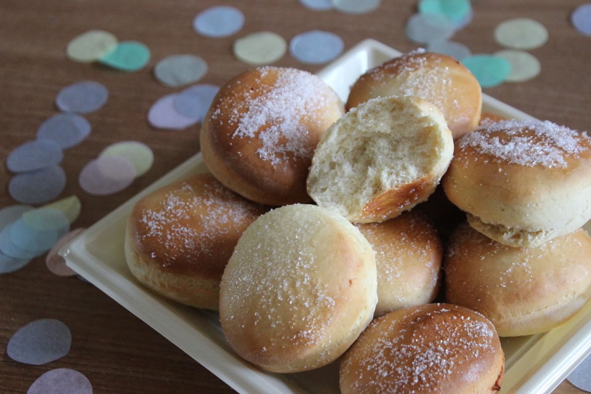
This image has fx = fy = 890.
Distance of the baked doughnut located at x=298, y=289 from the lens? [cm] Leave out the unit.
28.6
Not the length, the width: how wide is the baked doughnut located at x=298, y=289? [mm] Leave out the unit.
56
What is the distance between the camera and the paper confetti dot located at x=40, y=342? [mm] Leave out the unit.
344
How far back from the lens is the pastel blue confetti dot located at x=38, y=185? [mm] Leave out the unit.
415
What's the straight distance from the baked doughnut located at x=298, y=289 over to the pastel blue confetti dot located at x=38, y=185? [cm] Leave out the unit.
18.1
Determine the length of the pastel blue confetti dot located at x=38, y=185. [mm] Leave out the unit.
27
